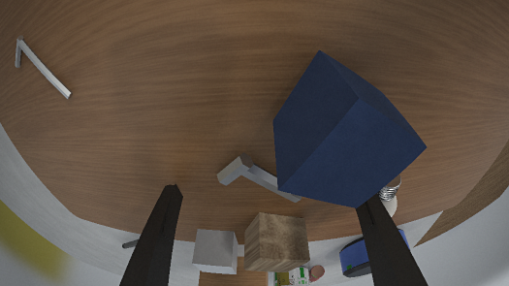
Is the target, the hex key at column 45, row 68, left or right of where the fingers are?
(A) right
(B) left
B
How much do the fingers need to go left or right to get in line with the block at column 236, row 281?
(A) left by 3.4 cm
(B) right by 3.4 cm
A
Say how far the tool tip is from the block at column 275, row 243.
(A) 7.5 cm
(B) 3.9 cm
B
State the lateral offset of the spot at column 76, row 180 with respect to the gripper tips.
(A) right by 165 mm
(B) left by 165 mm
B
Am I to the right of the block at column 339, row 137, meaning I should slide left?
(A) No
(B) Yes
A
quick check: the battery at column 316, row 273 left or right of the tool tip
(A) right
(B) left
A
